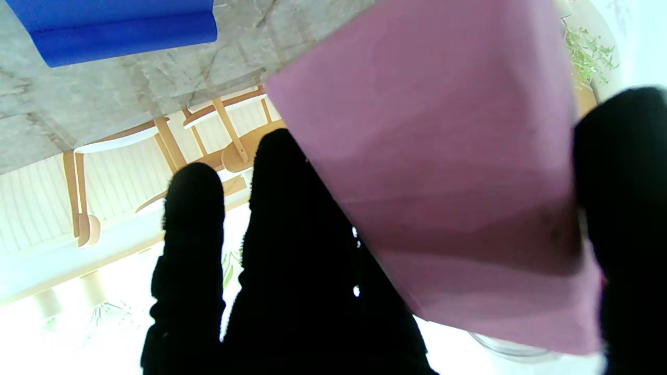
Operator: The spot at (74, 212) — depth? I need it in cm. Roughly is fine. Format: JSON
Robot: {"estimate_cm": 42}
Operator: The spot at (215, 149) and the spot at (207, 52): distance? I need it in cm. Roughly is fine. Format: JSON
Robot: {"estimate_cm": 17}
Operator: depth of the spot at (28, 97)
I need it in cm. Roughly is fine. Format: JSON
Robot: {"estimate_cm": 25}
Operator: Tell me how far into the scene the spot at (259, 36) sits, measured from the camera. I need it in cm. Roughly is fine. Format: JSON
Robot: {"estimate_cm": 31}
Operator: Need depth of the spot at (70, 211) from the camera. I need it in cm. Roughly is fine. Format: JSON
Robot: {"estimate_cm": 42}
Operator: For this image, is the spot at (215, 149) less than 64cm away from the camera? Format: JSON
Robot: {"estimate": true}
